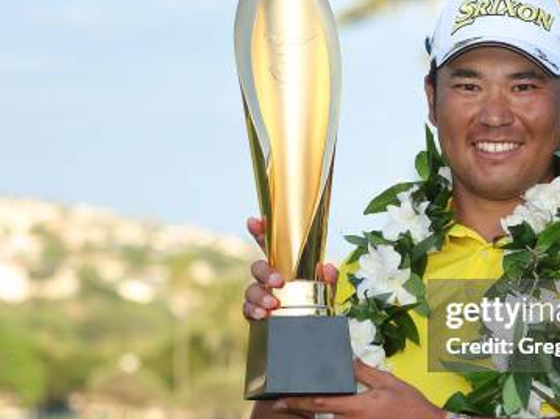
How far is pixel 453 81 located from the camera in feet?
9.88

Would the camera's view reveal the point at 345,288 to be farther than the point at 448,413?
Yes

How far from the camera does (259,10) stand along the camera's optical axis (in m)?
2.88

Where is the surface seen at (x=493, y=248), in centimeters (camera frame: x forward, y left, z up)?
(314, -42, -8)

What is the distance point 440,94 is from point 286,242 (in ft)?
1.36

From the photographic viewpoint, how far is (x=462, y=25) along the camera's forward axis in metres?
2.98

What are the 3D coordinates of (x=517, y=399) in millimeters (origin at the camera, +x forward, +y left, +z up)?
(2954, -433, -348)

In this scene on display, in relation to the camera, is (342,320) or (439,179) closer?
(342,320)

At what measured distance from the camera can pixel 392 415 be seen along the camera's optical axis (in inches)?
103

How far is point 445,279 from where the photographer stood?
3.19m

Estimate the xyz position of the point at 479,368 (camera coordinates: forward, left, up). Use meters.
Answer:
(3.02, -0.37, -0.30)

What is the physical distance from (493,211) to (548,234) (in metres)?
0.16

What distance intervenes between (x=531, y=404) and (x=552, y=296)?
22cm

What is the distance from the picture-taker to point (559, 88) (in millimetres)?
3019

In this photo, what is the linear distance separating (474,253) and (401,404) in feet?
1.99

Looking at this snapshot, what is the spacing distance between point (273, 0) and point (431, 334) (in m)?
0.72

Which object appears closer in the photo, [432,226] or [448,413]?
[448,413]

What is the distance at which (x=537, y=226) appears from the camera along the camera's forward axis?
3.06m

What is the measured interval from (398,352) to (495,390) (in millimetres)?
211

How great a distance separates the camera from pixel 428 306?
313 centimetres

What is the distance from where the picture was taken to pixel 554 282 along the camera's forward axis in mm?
3071
